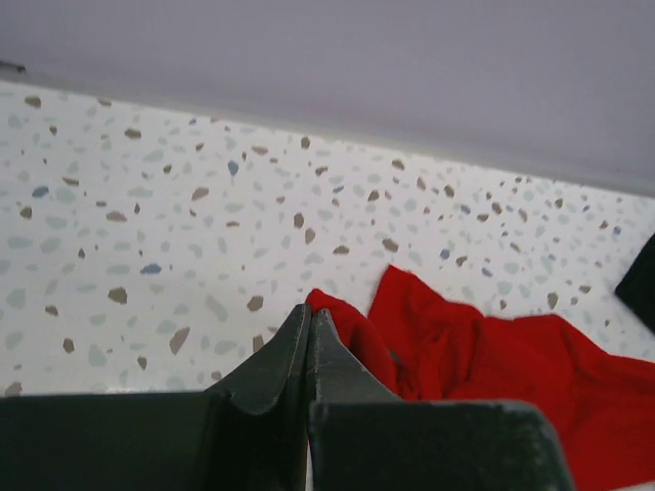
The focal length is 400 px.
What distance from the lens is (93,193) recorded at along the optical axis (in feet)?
1.385

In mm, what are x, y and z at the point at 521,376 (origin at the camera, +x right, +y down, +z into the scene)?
(194, 133, 410)

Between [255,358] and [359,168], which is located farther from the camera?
[359,168]

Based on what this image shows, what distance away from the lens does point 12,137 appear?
1.413 ft

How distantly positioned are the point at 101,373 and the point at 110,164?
0.755ft

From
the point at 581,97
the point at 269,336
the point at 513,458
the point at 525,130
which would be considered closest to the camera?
the point at 513,458

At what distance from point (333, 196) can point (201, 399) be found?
1.515ft

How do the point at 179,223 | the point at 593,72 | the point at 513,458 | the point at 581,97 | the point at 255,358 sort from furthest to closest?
the point at 581,97
the point at 593,72
the point at 179,223
the point at 255,358
the point at 513,458

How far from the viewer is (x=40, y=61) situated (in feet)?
1.565

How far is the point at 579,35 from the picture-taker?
0.429 meters

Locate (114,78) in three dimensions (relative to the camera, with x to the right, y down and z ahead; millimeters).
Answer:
(-274, -212, 491)

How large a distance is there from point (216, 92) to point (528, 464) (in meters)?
0.548

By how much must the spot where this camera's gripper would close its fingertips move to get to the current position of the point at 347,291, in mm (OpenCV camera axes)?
(23, 22, 289)

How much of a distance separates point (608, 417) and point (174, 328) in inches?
17.86

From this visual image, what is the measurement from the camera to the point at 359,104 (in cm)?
52.0

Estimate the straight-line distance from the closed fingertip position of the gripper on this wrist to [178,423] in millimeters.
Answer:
117

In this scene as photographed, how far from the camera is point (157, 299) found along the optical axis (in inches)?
15.26

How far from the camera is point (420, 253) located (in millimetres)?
481

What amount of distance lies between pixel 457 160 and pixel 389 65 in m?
0.175

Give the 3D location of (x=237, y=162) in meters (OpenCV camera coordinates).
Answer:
(-0.116, -0.105, 0.482)

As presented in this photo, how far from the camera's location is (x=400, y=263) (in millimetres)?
468

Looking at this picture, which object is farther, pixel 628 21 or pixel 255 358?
pixel 628 21

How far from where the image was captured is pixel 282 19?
1.383 feet

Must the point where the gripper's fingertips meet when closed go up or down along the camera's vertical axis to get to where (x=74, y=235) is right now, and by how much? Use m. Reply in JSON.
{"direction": "up", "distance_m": 0.037}

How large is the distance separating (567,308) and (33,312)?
58.1 cm

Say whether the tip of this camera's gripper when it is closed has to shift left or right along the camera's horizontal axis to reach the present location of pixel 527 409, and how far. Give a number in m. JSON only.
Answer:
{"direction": "right", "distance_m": 0.024}

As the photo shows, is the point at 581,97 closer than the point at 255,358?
No
